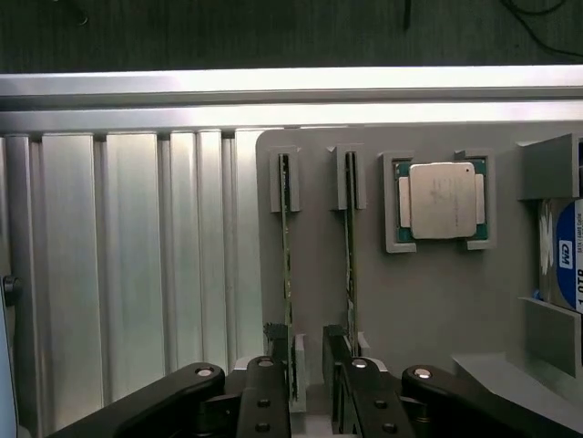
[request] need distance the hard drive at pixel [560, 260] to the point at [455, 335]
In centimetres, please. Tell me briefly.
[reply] 7.2 centimeters or so.
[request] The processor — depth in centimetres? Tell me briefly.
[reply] Somewhere near 20.3 centimeters.
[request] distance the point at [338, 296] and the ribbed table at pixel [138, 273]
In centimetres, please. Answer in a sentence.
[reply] I'd say 12.5 centimeters.
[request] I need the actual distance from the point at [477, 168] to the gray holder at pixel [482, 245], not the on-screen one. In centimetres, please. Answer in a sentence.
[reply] They're about 4.4 centimeters apart.
